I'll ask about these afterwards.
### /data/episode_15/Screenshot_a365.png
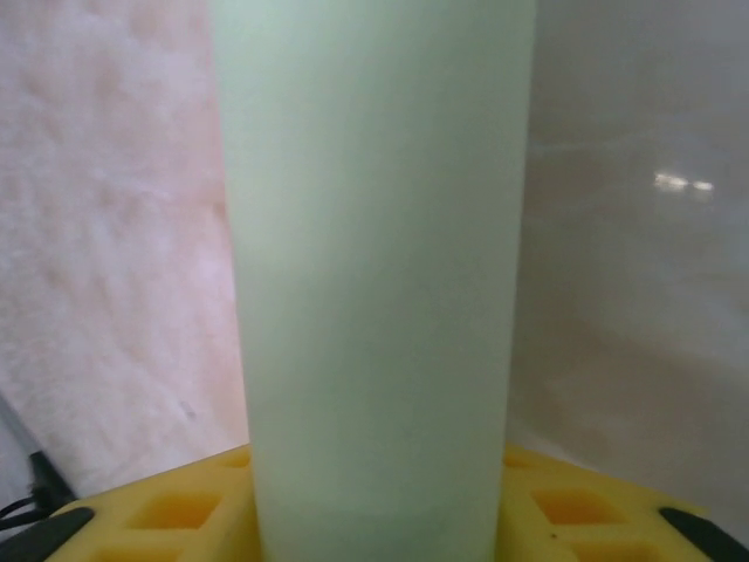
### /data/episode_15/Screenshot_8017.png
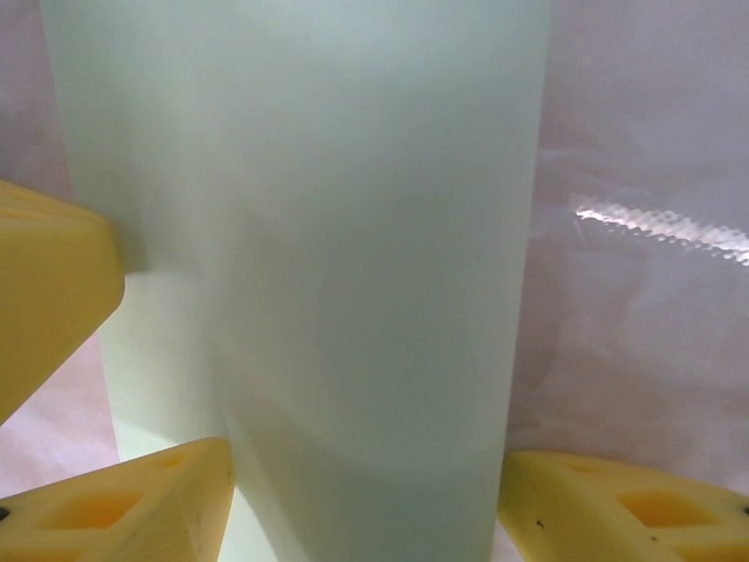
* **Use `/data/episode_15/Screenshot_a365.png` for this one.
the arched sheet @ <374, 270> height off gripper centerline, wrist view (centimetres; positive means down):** -5.1
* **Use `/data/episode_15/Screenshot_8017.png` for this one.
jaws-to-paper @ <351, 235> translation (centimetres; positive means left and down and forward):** (0.4, -5.0, -0.5)
